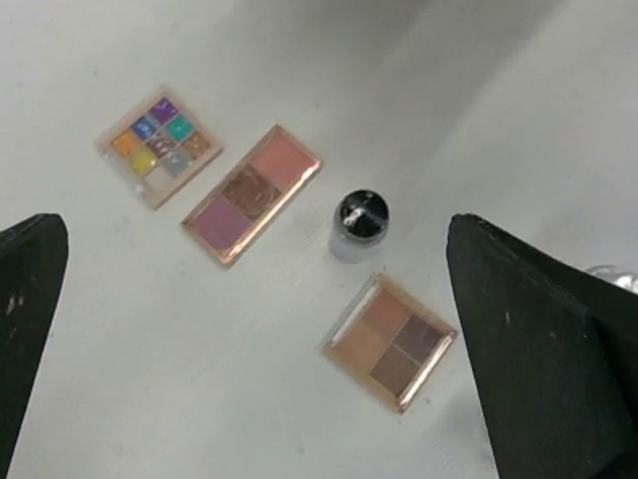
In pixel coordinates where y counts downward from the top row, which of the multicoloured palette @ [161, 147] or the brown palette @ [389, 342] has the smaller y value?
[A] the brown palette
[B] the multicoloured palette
B
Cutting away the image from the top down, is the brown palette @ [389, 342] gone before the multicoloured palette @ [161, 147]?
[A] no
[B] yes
A
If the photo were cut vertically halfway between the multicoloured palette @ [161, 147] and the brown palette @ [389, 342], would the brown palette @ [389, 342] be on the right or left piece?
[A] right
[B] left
A
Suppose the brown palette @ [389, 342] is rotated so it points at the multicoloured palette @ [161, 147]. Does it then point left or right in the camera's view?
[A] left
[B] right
A
